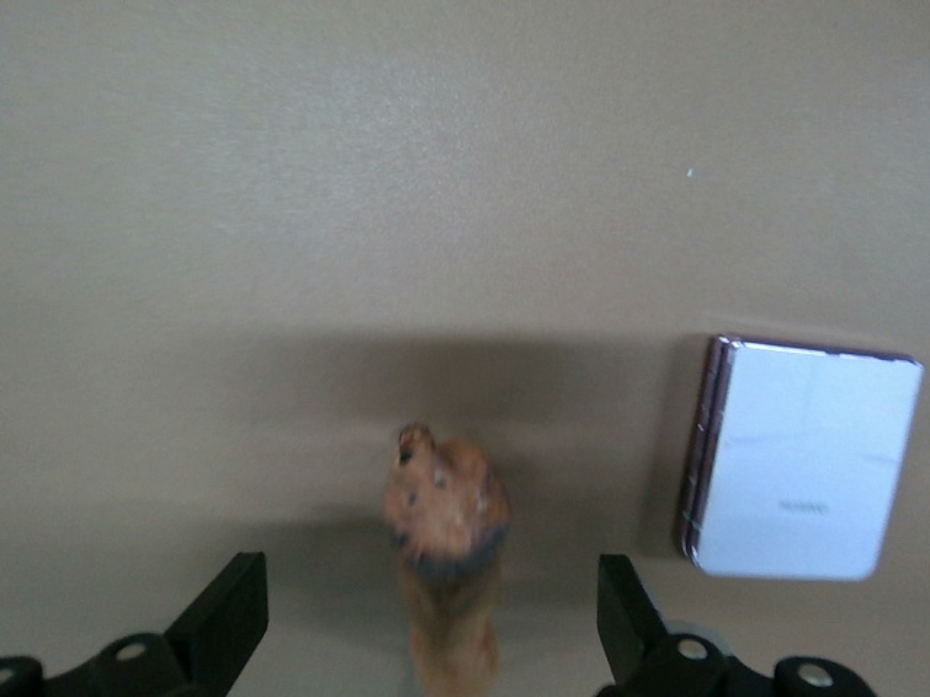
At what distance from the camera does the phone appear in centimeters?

19.7 cm.

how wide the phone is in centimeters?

7.4 cm.

